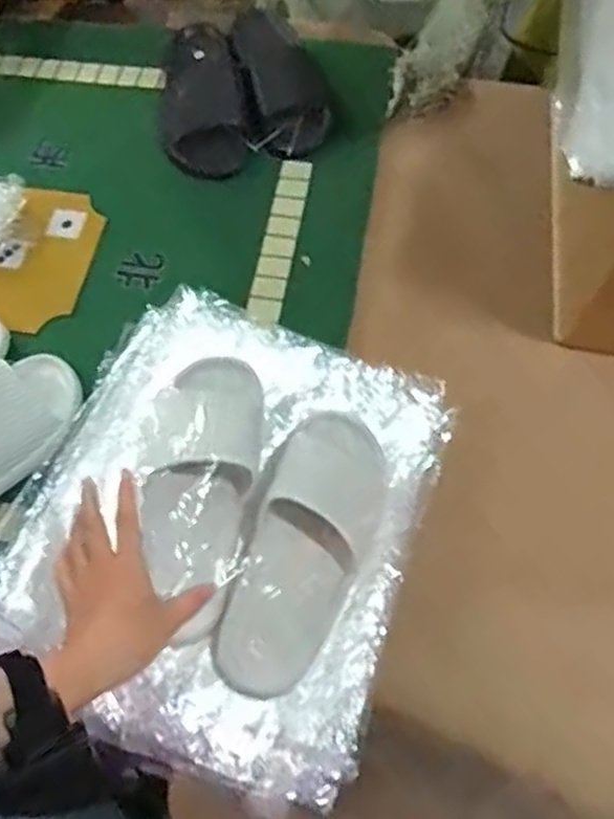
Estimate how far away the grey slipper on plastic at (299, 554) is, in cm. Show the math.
Edges: (352, 417), (253, 697)
Actual span parallel to the image plane ≈ 27.2 cm
Span in the image = √((352 - 253)² + (697 - 417)²) = 297 px
Focal length ≈ 730 px
Distance = focal length · actual span / span in the image = 730 · 27.2 / 297 = 66.9 cm
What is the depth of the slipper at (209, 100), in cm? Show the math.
Edges: (195, 24), (206, 179)
Actual span parallel to the image plane ≈ 20.9 cm
Span in the image = √((206 - 195)² + (179 - 24)²) = 155 px
Distance = focal length · actual span / span in the image = 730 · 20.9 / 155 = 98.4 cm
